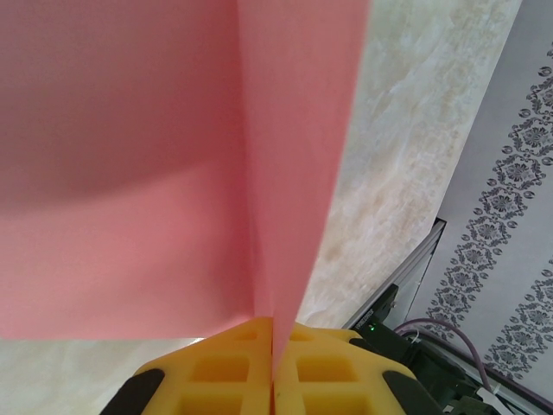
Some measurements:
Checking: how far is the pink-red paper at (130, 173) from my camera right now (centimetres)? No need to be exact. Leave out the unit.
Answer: 11
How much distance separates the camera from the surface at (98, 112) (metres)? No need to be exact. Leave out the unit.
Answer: 0.10
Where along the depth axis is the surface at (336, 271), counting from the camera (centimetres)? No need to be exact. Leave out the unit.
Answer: 31
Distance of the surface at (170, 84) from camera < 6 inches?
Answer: Yes
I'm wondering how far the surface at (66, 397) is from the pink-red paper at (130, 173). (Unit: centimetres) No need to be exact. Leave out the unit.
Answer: 9
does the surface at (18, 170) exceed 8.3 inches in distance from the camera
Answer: No
